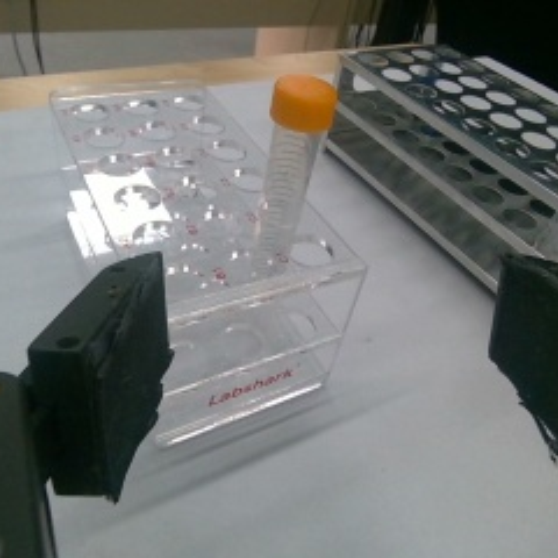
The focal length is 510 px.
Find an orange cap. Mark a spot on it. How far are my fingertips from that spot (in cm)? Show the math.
Where the fingertips would meet: at (324, 307), depth ≈ 11.2 cm
Orange cap: at (305, 96), depth ≈ 15.5 cm
Ahead = object depth - fingertip depth = 15.5 - 11.2 = 4.3 cm
Right of the fingertips ≈ -0.2 cm
Down from the fingertips ≈ -6.2 cm
Straight-line distance = √(ahead² + right² + down²) = √(4.3² + (-0.2)² + (-6.2)²) = 7.5 cm
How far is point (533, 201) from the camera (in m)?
0.279
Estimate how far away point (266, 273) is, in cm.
17.1
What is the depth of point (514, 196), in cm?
28.0
